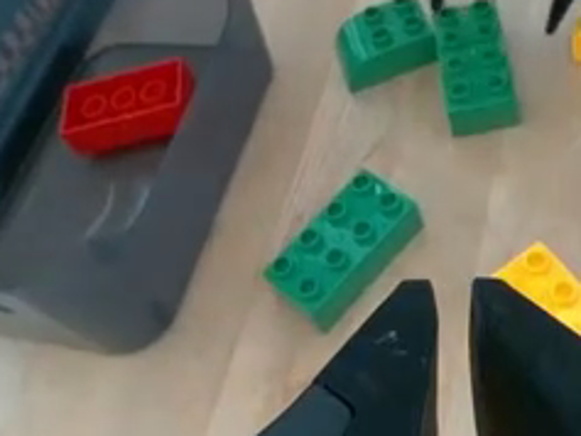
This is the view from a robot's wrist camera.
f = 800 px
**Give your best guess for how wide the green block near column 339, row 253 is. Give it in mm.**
Around 34 millimetres across.

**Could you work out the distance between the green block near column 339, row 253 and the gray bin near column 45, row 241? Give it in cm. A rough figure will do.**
Roughly 16 centimetres.

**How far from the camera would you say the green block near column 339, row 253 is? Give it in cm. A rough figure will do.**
Somewhere near 32 centimetres.

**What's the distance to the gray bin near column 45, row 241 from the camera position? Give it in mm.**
Its depth is about 391 millimetres.

